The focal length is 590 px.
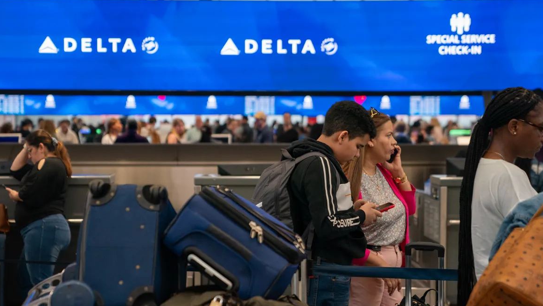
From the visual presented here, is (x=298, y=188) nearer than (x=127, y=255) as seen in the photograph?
No

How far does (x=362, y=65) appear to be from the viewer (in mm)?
6778

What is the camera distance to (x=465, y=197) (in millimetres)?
2632

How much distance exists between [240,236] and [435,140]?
13.2 m

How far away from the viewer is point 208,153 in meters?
6.58

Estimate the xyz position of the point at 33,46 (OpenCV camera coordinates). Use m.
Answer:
(-2.67, -1.19, 6.59)

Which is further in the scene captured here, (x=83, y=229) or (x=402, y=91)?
(x=402, y=91)

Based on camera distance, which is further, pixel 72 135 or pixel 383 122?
pixel 72 135

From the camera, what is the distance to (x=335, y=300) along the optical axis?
2917 millimetres

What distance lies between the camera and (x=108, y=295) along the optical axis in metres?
2.07

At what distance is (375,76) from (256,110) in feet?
4.88

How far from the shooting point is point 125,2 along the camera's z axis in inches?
261

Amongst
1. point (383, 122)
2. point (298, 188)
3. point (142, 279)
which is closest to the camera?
point (142, 279)

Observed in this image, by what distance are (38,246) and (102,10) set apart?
271 cm

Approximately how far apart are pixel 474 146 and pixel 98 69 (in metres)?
5.05

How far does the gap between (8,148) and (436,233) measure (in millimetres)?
4765

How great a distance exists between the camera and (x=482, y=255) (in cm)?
240

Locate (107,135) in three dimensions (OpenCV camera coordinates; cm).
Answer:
(-285, -31, 1016)

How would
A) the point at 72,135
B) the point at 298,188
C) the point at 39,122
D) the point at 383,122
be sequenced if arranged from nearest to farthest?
1. the point at 298,188
2. the point at 383,122
3. the point at 39,122
4. the point at 72,135

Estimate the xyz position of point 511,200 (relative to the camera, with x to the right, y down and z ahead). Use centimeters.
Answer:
(94, 19, 230)

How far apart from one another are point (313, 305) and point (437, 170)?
13.9 feet

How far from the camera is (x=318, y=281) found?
2889 mm

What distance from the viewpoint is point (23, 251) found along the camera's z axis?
5873mm
